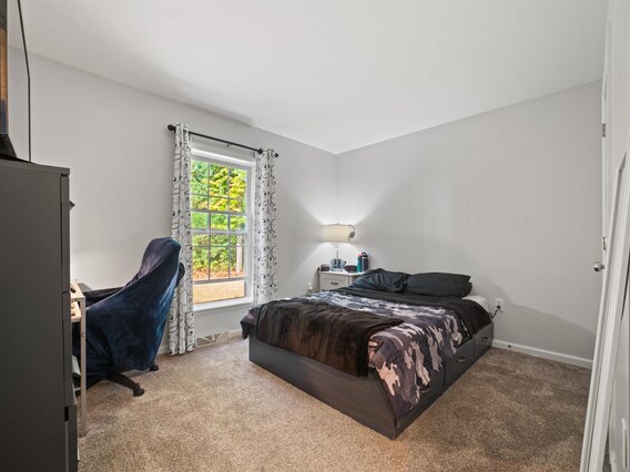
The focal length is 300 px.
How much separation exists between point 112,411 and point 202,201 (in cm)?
217

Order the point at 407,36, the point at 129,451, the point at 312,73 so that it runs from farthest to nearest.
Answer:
1. the point at 312,73
2. the point at 407,36
3. the point at 129,451

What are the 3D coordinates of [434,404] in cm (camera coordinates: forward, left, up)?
(215, -82, -117)

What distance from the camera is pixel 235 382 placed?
2411 mm

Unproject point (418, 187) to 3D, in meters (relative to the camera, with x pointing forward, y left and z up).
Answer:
(4.03, -1.34, 0.63)

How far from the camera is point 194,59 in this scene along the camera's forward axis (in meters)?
2.47

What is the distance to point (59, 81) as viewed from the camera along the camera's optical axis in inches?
98.2

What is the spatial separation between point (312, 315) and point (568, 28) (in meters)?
2.70

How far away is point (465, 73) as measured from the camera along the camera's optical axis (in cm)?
271

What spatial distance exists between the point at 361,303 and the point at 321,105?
2133 mm

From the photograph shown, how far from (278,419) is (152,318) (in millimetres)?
1188

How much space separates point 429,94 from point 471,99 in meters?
0.47

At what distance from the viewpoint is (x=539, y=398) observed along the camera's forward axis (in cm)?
226

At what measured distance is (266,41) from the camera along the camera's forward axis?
226 cm

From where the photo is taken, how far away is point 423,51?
94.0 inches

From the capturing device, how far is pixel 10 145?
3.24ft

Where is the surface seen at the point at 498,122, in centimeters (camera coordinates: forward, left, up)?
(340, -199, 124)

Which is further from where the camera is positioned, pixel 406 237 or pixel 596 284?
pixel 406 237

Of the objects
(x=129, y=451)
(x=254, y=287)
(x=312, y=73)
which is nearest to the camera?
(x=129, y=451)

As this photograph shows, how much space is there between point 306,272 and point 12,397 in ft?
12.7

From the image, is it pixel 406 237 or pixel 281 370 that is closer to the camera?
pixel 281 370

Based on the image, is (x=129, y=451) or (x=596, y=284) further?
(x=596, y=284)

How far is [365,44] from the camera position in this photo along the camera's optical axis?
2.30 meters
